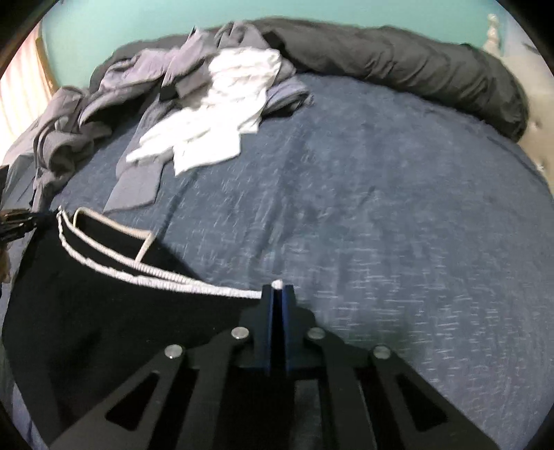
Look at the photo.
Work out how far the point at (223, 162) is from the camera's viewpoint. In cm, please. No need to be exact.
Estimated at 25 centimetres.
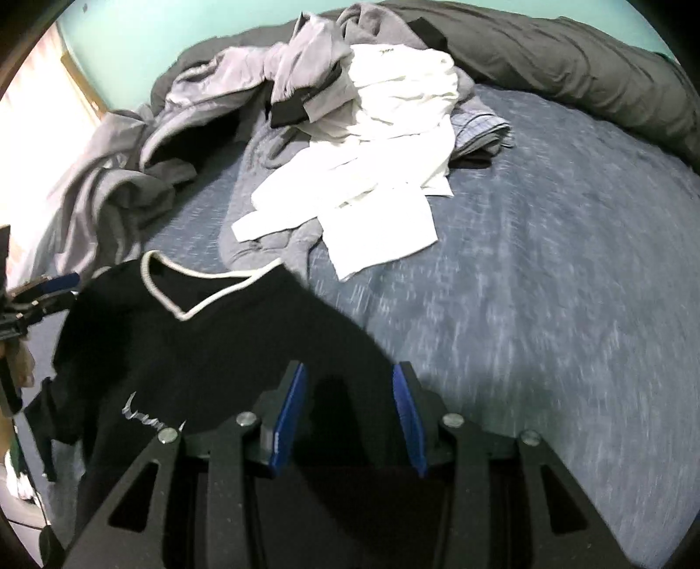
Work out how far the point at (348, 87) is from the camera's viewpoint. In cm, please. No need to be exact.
Estimated at 23 centimetres.
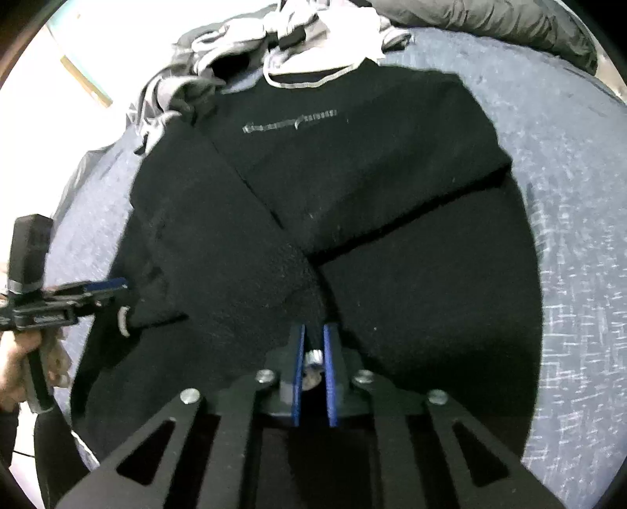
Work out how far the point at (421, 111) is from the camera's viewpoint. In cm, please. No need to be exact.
Estimated at 17 centimetres.
